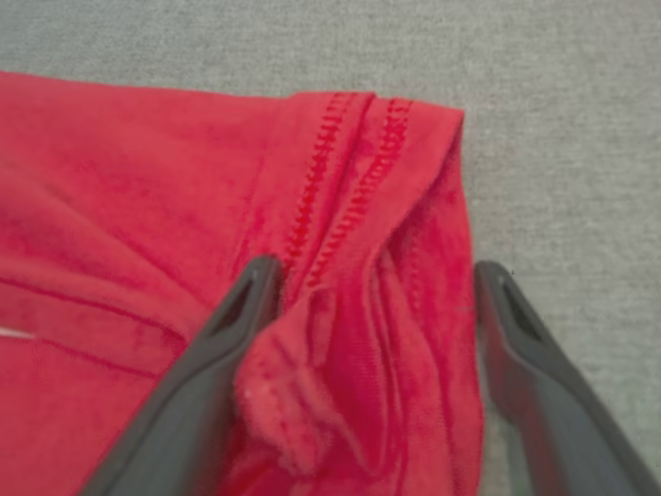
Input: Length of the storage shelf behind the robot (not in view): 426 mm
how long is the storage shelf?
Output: The storage shelf is 426 mm long.
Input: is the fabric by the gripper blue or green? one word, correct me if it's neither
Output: Red
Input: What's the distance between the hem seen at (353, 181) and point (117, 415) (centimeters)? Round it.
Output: roughly 7 centimetres
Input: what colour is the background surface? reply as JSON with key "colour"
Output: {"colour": "grey"}
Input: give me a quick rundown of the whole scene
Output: A piece of red fabric with visible stitching lies on a plain textured surface, folded and bunched up near the gripper. Two dark gripper fingers come in from the bottom, one on either side of the bunched part.
